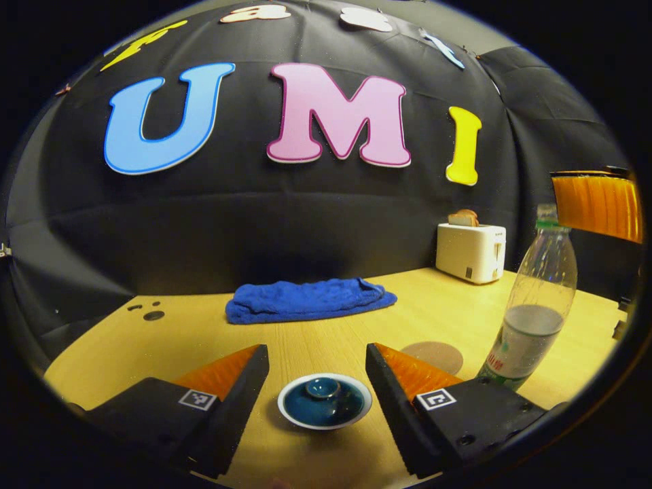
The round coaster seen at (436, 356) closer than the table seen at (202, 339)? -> Yes
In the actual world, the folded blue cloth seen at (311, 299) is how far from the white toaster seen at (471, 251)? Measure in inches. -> 17.5in
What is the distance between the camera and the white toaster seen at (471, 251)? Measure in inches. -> 19.5in
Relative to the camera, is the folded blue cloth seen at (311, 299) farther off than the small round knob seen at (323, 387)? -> Yes
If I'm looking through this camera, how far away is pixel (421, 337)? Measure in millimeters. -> 310mm
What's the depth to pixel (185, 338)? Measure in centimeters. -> 30.5cm
